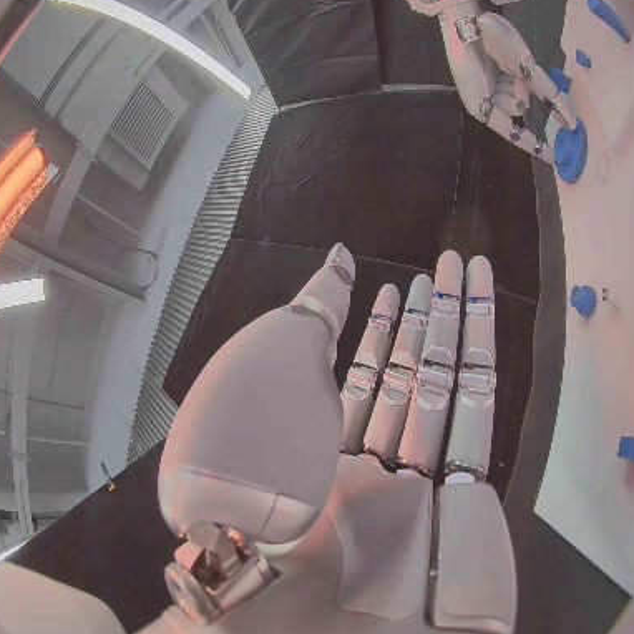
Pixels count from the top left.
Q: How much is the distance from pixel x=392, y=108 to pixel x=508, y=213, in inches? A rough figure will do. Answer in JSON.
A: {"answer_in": 28}
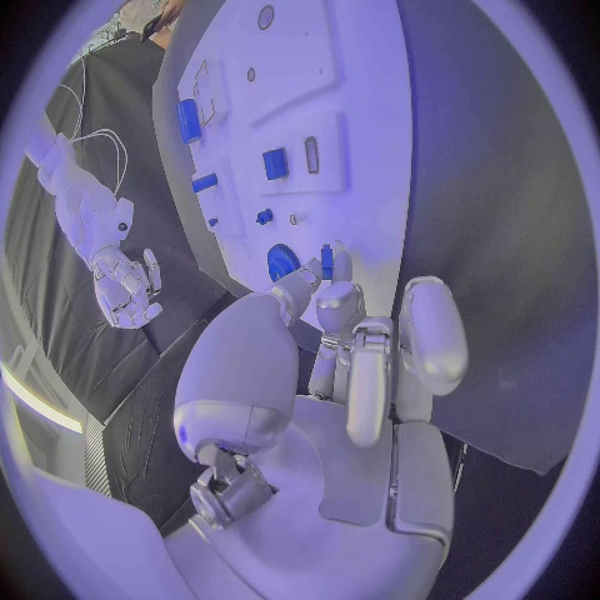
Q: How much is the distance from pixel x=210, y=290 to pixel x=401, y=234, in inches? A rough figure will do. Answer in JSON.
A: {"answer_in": 61}
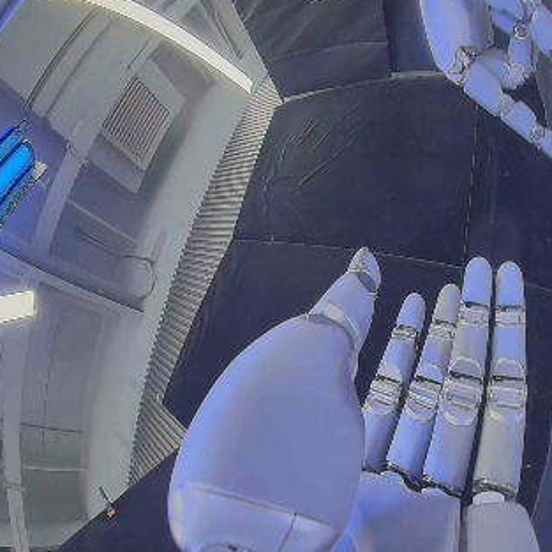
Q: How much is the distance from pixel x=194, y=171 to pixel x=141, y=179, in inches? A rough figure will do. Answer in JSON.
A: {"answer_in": 18}
